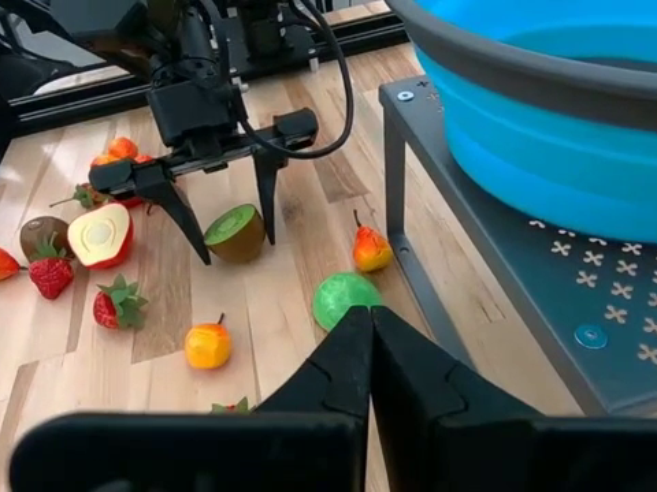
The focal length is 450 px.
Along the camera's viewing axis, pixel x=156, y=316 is 35.0 cm out.
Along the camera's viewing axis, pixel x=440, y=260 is 35.4 cm out.
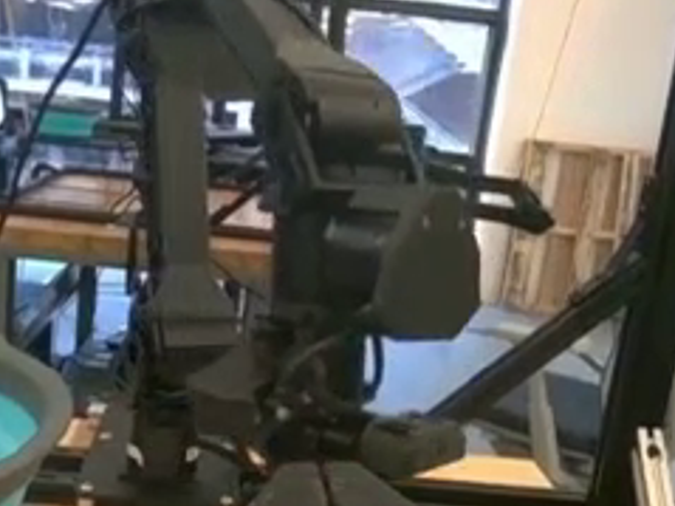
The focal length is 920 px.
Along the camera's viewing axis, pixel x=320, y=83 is 50.4 cm out.
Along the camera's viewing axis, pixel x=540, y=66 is 400.4 cm out.
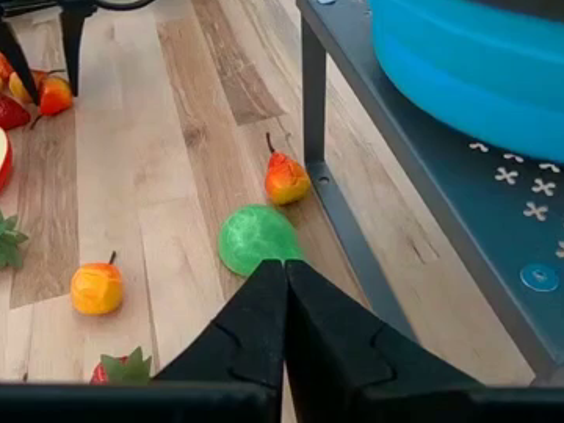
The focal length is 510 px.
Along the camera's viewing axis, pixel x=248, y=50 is 47.6 cm out.
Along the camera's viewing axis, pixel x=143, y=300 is 31.0 cm out.
